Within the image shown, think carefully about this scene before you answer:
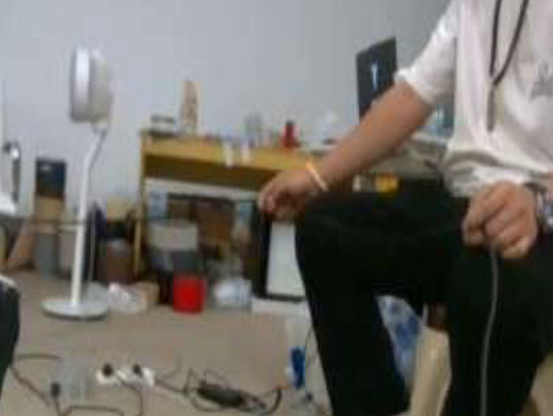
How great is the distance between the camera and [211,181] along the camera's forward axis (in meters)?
4.631

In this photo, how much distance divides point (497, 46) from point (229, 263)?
338.0cm

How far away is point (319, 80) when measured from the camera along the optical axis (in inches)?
209.93

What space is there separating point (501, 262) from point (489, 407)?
0.580ft

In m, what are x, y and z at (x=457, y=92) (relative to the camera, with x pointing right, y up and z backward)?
(0.382, 0.178, -1.481)

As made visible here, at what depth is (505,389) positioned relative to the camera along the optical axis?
106.4 centimetres

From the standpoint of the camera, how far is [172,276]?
4.063m

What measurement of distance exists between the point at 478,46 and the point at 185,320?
2.412 metres

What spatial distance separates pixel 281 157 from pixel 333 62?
1278 mm

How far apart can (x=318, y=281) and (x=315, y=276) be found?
0.42 inches

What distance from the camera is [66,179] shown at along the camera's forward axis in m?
4.551

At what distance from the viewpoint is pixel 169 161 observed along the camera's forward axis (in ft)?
14.433

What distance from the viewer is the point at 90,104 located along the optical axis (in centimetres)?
330.0

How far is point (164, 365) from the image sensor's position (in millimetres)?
2719

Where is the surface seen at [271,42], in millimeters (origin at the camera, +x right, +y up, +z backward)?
(-46, 926, -5253)

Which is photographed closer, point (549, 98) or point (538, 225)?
point (538, 225)

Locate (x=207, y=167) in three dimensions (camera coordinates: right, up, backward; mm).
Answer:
(-466, 190, -4488)

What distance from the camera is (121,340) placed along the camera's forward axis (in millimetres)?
3017

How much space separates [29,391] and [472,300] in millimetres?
1641
